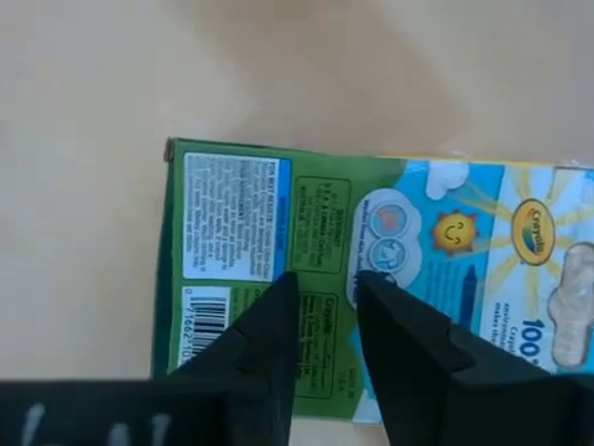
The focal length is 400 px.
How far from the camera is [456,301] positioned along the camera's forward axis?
0.104 meters

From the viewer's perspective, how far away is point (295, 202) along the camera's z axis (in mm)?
100

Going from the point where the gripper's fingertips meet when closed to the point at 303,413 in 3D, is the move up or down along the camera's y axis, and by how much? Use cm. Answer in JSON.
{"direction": "down", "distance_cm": 3.1}

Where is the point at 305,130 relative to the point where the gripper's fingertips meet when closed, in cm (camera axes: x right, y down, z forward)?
(-0.6, -4.7, 1.2)

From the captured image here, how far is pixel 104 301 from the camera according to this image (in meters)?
0.124

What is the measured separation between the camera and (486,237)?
10.2 centimetres

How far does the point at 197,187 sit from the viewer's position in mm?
100

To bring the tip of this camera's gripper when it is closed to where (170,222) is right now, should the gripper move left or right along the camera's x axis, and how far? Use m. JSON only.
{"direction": "left", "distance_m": 0.042}

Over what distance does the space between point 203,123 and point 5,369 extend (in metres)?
0.101

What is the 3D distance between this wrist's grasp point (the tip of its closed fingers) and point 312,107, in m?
0.055

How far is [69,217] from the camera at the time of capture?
122 mm

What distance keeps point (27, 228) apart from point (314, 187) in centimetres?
9.1

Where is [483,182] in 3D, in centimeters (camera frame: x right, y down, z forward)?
(4.7, -1.0, 10.2)

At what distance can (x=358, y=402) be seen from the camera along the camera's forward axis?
0.105m

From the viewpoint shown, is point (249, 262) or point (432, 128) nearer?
point (249, 262)

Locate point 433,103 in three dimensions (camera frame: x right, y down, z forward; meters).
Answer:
(0.041, -0.036, 0.121)

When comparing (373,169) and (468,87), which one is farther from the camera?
(468,87)

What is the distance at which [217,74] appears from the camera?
119 millimetres

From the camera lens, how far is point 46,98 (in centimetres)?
11.9

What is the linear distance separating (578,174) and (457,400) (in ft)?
0.265

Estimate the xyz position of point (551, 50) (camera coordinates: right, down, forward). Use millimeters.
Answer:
(77, -52, 120)

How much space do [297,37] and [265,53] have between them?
1.1 cm

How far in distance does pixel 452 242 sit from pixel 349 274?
0.027m

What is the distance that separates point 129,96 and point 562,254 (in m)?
0.130

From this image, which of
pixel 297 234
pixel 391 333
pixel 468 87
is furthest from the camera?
pixel 468 87

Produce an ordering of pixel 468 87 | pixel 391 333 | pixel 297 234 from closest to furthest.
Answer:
pixel 391 333 → pixel 297 234 → pixel 468 87
